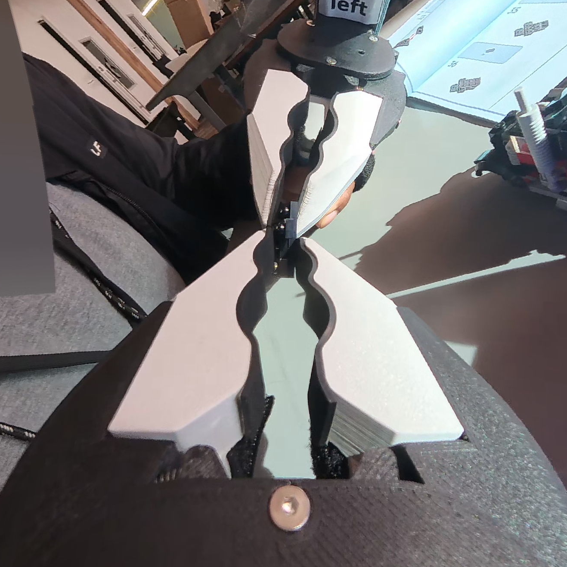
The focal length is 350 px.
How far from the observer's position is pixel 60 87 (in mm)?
341

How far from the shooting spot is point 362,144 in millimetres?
169

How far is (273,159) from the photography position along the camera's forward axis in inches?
6.16

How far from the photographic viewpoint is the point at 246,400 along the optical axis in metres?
0.07

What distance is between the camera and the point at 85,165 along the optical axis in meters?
0.33

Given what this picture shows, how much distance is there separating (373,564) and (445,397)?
1.41 inches

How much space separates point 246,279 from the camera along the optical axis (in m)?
0.10

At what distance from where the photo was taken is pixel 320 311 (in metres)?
0.10

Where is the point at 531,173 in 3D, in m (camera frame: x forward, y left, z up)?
(0.160, -0.119, 0.053)

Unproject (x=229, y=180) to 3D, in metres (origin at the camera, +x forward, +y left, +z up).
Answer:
(0.363, 0.056, 0.110)

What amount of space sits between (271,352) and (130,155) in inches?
11.50

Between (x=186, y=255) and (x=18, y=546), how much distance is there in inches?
14.04

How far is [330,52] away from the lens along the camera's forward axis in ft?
0.65

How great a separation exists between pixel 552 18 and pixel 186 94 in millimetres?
1885

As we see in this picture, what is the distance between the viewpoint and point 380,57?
0.20m

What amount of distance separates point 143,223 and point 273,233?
26.7 centimetres

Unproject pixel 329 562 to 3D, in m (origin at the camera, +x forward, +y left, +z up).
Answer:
(0.047, -0.006, -0.036)

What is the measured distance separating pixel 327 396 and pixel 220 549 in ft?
0.11
